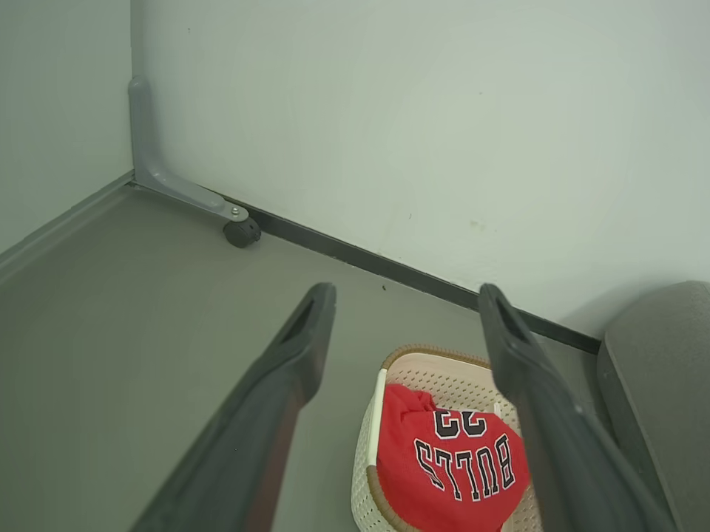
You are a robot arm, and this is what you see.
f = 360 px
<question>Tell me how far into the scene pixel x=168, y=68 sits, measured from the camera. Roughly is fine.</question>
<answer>From where the picture was taken, pixel x=168, y=68 is about 0.61m away.</answer>
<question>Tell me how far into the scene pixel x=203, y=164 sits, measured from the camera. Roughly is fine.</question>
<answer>From where the picture was taken, pixel x=203, y=164 is about 0.70m away.</answer>
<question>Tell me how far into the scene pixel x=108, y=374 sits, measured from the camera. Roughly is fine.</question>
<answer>From where the picture was taken, pixel x=108, y=374 is about 0.48m away.</answer>
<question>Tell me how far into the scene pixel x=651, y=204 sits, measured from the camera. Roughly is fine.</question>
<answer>From where the picture was taken, pixel x=651, y=204 is about 0.55m away.</answer>
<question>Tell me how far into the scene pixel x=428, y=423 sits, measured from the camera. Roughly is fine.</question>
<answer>From where the picture was taken, pixel x=428, y=423 is about 0.46m away.</answer>
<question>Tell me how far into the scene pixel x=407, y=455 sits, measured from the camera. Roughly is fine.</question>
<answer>From where the picture was taken, pixel x=407, y=455 is about 0.42m away.</answer>
